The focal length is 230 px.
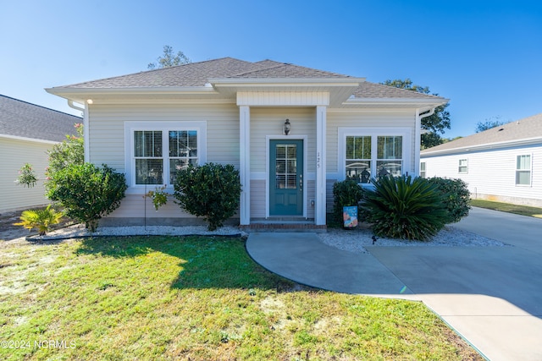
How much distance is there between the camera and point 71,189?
5285mm

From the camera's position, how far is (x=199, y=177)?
17.7 feet

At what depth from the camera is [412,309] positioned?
261 centimetres

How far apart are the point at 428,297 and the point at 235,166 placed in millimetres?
4982

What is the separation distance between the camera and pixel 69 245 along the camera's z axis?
194 inches

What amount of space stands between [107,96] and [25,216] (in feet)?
11.2

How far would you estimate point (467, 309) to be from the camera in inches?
104

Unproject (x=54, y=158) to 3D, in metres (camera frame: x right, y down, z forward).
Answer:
(-7.03, -0.72, 7.55)

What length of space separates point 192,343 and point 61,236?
17.8 ft

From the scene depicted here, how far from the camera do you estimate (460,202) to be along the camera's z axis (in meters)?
5.87

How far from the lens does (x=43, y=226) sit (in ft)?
17.9

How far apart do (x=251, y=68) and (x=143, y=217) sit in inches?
222

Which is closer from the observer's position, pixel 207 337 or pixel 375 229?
pixel 207 337

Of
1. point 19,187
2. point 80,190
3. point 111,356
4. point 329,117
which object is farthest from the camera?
point 19,187

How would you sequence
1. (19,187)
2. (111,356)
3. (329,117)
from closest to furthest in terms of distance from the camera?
(111,356) < (329,117) < (19,187)

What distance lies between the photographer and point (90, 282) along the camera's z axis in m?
3.26

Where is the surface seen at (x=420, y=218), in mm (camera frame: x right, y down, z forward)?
(3372, 860, 5242)

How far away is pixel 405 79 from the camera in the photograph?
23.2m

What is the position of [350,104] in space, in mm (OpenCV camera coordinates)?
(2151, -2071, 6312)

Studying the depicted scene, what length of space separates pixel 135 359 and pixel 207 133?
5259 mm

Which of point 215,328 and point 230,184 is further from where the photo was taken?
point 230,184

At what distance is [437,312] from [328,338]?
1366mm

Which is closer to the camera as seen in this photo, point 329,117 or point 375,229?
point 375,229
